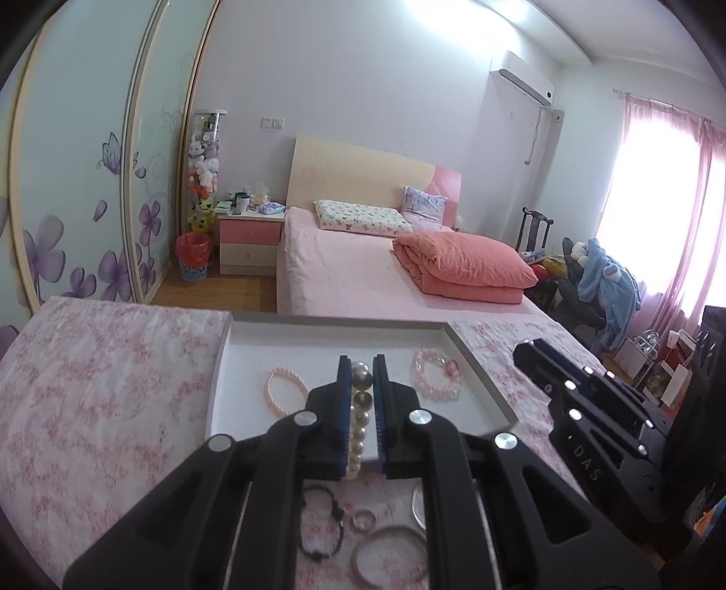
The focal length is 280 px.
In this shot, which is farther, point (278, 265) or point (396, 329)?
point (278, 265)

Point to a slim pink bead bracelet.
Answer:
(286, 397)

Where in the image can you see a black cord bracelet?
[320, 522]

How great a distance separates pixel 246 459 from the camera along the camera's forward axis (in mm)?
62

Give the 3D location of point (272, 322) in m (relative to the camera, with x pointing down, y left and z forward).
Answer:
(0.035, 0.118, 0.355)

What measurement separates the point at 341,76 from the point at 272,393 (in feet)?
7.369

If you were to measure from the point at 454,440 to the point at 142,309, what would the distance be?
0.451 m

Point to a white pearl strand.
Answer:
[360,431]

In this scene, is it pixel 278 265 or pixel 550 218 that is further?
pixel 550 218

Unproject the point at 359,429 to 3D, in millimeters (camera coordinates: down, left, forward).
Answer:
(57, 1, 111)

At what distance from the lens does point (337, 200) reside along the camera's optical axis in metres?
2.085

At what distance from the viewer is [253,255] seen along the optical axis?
1.849m

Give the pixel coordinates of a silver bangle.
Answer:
[390, 549]

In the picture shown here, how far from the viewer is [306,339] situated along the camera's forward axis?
37.0 cm

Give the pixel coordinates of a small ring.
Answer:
(363, 519)

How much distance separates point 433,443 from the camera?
0.211 ft

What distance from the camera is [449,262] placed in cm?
121.6

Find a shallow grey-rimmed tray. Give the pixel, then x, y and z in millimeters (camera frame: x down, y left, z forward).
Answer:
[336, 323], at (37, 36, 383)

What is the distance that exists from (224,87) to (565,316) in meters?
3.112

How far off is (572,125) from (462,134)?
1.461m

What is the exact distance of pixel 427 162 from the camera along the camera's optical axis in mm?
2196

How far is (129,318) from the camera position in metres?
0.306

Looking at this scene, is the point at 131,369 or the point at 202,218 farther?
the point at 202,218
